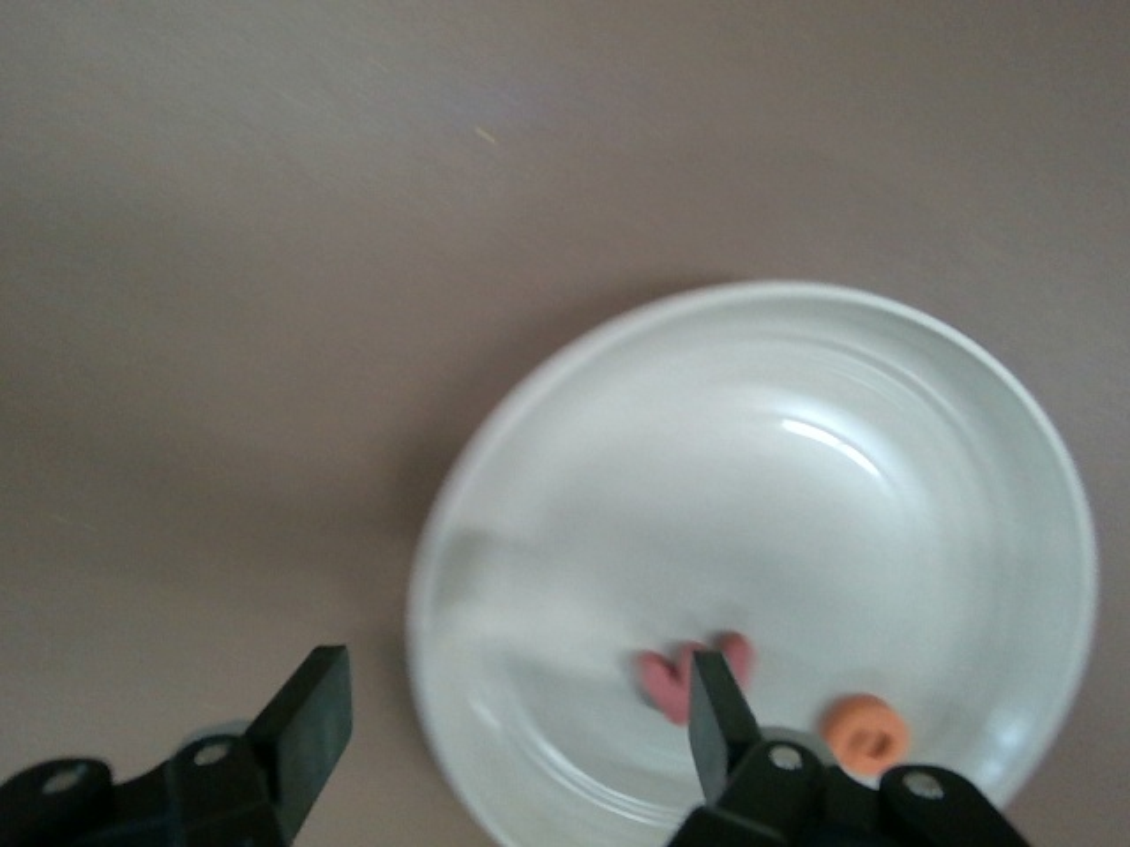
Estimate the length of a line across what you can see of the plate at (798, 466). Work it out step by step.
Real span ≈ 19.3 cm
Edge pixels: (410, 599), (1089, 517)
Span in pixels = √((1089 - 410)² + (599 - 517)²) = 684 px
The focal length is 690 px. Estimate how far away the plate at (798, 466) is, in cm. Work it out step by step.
Depth = focal length · real span / span in pixels = 690 · 19.3 / 684 = 19.5 cm
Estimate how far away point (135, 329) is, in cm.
19.2
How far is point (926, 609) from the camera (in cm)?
21.6
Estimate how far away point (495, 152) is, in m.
0.19
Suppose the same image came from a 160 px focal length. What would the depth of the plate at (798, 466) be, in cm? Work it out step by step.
Depth = focal length · real span / span in pixels = 160 · 19.3 / 684 = 4.5 cm
